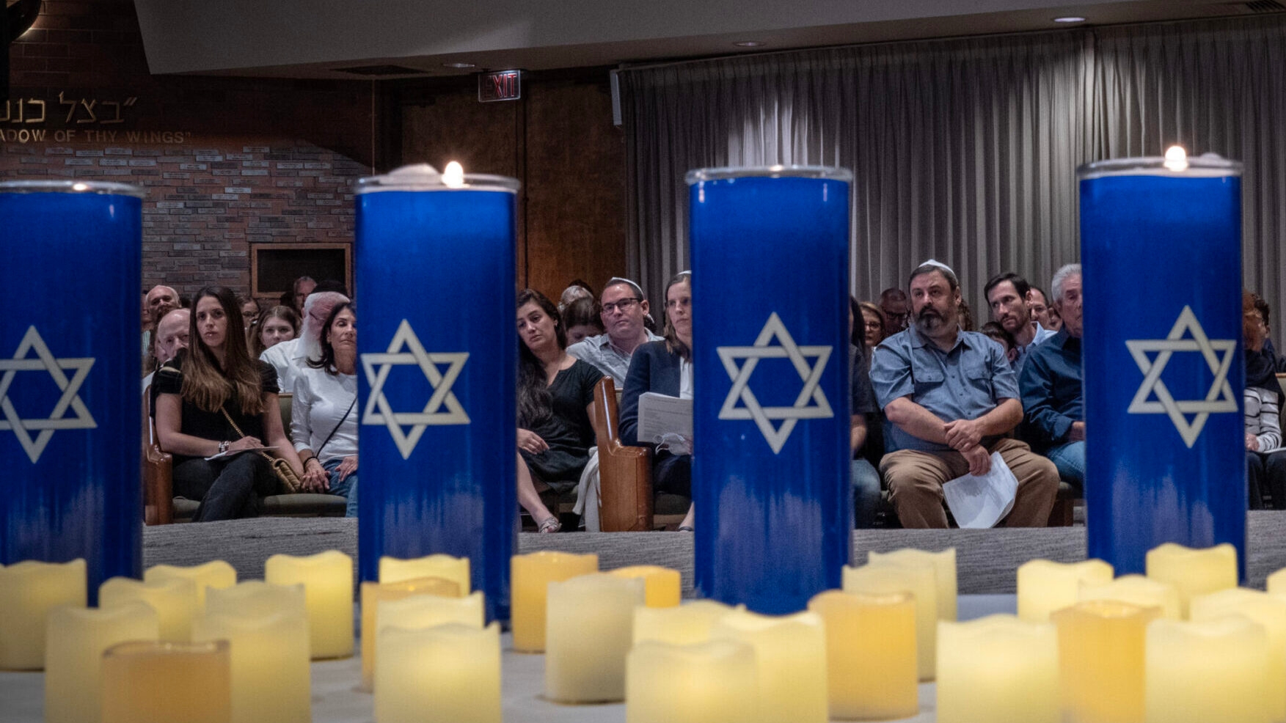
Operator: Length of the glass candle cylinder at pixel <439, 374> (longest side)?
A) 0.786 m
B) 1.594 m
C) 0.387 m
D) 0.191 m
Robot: D)
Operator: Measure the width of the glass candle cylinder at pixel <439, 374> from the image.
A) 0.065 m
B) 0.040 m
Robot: A)
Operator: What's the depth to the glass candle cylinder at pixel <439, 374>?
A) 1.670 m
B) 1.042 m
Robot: B)
